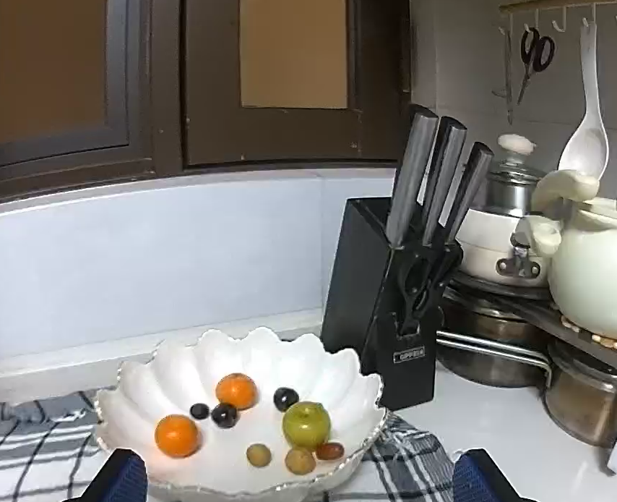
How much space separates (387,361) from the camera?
1.540ft

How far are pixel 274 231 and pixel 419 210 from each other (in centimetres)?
21.9

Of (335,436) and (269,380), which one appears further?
(269,380)

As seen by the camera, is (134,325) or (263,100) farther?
(263,100)

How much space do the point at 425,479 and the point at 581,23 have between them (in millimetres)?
559

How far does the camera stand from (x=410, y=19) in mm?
655

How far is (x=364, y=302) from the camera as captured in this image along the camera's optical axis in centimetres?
47.1

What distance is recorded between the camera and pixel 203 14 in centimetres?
54.0

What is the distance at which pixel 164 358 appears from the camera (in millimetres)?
487

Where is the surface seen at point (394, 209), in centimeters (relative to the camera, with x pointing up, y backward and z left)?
(3.9, -40.7, -7.9)

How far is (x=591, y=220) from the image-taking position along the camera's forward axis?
362mm

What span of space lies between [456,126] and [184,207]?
0.329 metres

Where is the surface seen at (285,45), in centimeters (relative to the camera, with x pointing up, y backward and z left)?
(30.8, -61.4, 3.2)

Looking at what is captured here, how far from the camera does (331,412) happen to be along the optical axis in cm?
45.4

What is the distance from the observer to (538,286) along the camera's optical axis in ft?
1.628

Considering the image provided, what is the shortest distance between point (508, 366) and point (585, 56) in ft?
1.323

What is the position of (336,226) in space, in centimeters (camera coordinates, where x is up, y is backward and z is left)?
(3.5, -61.7, -3.8)

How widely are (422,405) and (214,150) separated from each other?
0.426m

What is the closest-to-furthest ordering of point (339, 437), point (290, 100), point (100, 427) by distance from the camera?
point (100, 427) < point (339, 437) < point (290, 100)

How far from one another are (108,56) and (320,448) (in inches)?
23.82

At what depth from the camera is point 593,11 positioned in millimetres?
407

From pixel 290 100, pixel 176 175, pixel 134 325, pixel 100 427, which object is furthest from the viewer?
pixel 290 100

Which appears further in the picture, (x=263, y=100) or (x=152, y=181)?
(x=263, y=100)
